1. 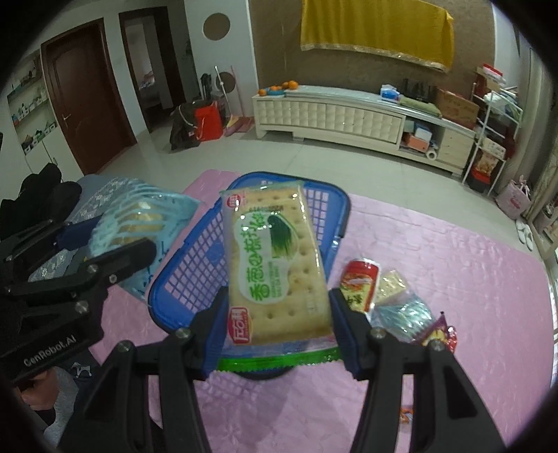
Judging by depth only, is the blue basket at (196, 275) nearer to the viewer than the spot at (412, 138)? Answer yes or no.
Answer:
Yes
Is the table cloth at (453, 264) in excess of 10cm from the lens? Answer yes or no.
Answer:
Yes
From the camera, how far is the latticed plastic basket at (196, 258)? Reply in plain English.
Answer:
27.3cm, roughly.
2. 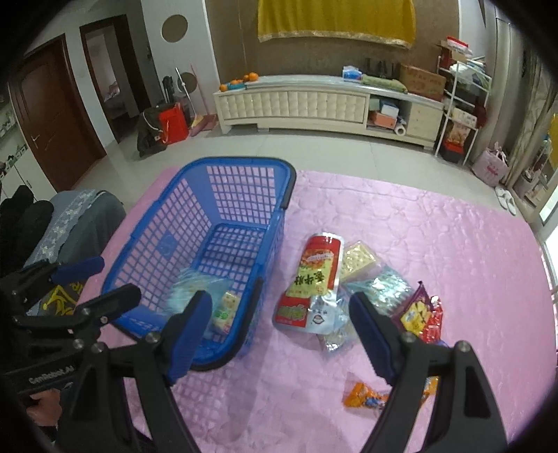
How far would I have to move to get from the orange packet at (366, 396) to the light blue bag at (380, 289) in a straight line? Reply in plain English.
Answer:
About 13.9cm.
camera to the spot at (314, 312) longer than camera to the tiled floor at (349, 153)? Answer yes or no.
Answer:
No
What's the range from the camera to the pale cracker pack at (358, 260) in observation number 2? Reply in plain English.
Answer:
About 29.6cm from the camera.
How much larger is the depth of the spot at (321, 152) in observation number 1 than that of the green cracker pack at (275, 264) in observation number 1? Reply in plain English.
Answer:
131.9cm.
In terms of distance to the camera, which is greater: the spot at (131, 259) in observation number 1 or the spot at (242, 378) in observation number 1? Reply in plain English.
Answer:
Farther: the spot at (242, 378) in observation number 1
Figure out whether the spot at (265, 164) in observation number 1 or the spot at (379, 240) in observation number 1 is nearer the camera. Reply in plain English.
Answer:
The spot at (379, 240) in observation number 1 sits closer.
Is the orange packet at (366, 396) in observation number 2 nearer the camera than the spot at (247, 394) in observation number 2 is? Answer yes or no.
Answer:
Yes
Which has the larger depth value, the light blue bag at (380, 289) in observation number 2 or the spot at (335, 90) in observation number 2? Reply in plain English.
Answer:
That would be the spot at (335, 90) in observation number 2.
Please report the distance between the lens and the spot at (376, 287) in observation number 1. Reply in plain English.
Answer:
Depth: 29.3cm.
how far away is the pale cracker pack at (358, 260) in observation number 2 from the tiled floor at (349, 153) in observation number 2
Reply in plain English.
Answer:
roughly 117.8cm
